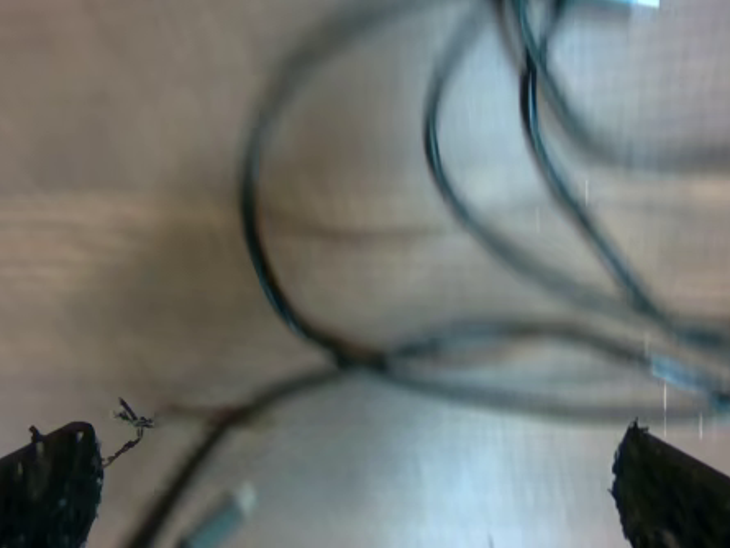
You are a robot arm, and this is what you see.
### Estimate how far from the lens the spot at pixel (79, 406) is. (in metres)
Approximately 0.222 m.

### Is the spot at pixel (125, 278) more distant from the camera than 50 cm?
No.

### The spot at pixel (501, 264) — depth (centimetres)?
Approximately 19.6 cm.

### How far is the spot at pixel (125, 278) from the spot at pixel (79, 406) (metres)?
Approximately 0.061 m.

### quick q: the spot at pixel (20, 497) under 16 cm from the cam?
Yes.

